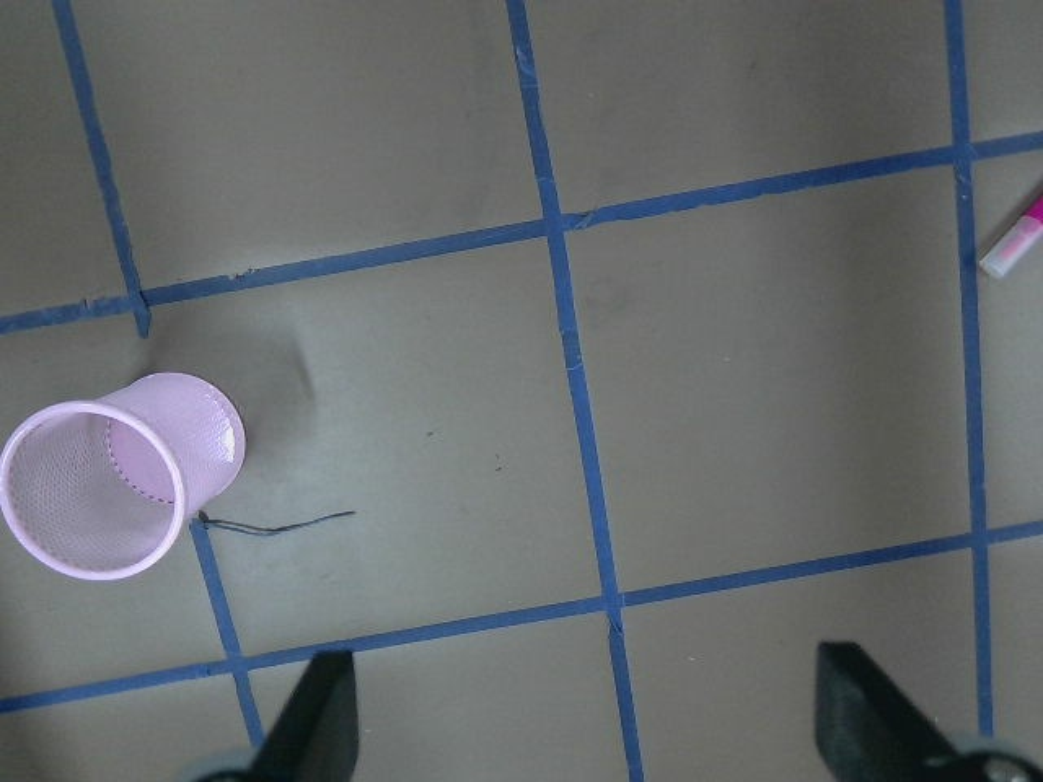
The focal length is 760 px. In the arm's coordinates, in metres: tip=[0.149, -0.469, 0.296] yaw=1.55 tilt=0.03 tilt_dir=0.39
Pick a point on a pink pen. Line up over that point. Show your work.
Pink pen: pixel (1007, 256)
Spot straight below the gripper: (538, 415)
Offset right in the image ≈ 0.274 m
Offset up in the image ≈ 0.088 m
Image right, in the arm's axes = (cos(yaw), sin(yaw)) = (cos(1.55), sin(1.55)) = (0.021, 1.000)
Image up, in the arm's axes = (-sin(yaw), cos(yaw)) = (-1.000, 0.021)
Move = offset right × image right + offset up × image up = 0.274 × (0.021, 1.000) + 0.088 × (-1.000, 0.021) = (-0.082, 0.276) m
Goal = tip + move = (0.149, -0.469) + (-0.082, 0.276) = (0.067, -0.193) m
Length of the move = √((-0.082)² + 0.276²) = 0.288 m
Lined up to begin with (within 0.02 m)? 0.288 ≥ 0.02, so no
